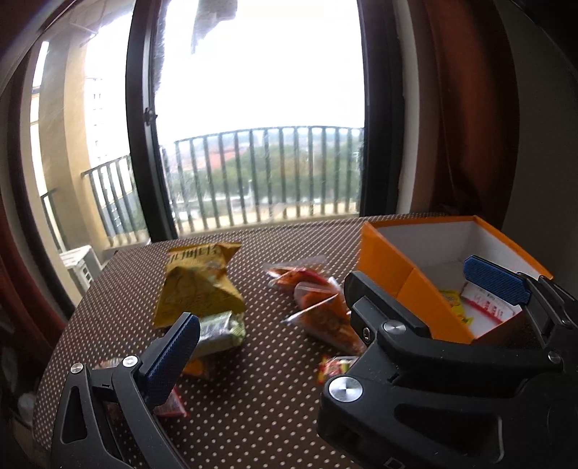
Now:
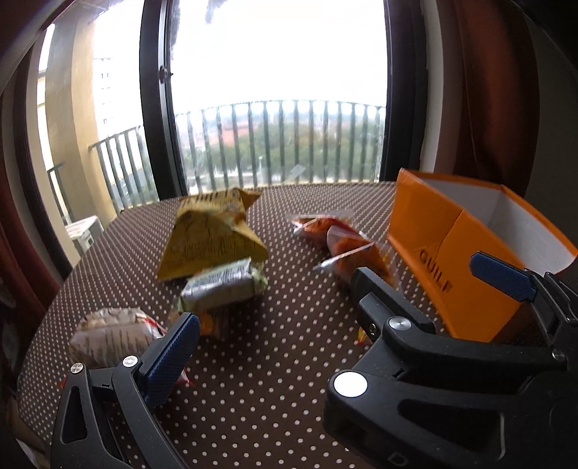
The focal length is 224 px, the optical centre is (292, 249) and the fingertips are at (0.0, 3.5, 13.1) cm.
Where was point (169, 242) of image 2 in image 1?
[161, 293]
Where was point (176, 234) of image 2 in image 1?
[168, 288]
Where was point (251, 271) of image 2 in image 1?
[230, 327]
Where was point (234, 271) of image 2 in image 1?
[217, 326]
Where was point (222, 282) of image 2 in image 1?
[206, 337]
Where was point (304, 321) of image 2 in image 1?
[276, 364]
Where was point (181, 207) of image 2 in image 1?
[170, 262]
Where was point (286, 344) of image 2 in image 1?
[261, 383]
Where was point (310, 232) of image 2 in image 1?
[283, 284]
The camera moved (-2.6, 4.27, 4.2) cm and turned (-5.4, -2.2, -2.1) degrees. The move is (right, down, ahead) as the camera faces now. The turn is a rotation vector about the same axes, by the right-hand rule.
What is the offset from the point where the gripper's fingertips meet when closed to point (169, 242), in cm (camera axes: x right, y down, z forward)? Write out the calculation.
Match in image 1: (161, 293)
Lens distortion: too large to triangulate
Depth ≈ 26.3 cm
Right of the camera ≈ -16.2 cm
Down from the camera ≈ -0.9 cm
From the fingertips = (right, down, depth) − fingertips = (-16.2, -0.9, 26.3) − (0.0, 3.5, 13.1) = (-16.2, -4.4, 13.2) cm
Between the fingers? no
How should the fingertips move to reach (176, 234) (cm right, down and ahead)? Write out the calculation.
Match in image 1: (168, 288)
Lens distortion: too large to triangulate
Depth ≈ 26.6 cm
Right of the camera ≈ -15.2 cm
Down from the camera ≈ -2.0 cm
From the fingertips = (right, down, depth) − fingertips = (-15.2, -2.0, 26.6) − (0.0, 3.5, 13.1) = (-15.2, -5.5, 13.5) cm
Between the fingers? no
